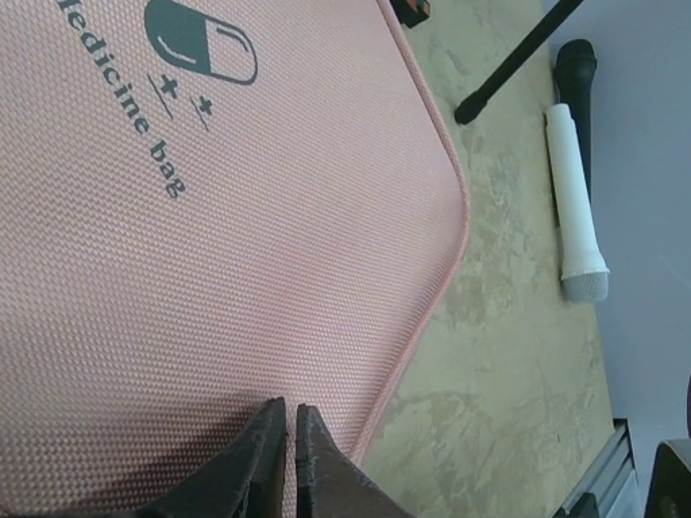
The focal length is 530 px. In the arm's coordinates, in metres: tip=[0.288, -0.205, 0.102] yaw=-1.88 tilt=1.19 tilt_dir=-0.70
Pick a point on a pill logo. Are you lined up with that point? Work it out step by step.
Pill logo: at (190, 39)
Spot straight below the gripper: (288, 414)
Gap right in the image ≈ -0.038 m
Gap up in the image ≈ 0.098 m
Image right, in the arm's axes = (cos(yaw), sin(yaw)) = (cos(-1.88), sin(-1.88)) = (-0.304, -0.953)
Image up, in the arm's axes = (-sin(yaw), cos(yaw)) = (0.953, -0.304)
Move = gap right × image right + gap up × image up = -0.038 × (-0.304, -0.953) + 0.098 × (0.953, -0.304) = (0.105, 0.006) m
Target = tip + move = (0.288, -0.205) + (0.105, 0.006) = (0.393, -0.199) m
Length of the move = √(0.105² + 0.006²) = 0.105 m
Lined up (within 0.02 m)? 0.105 ≥ 0.02, so no
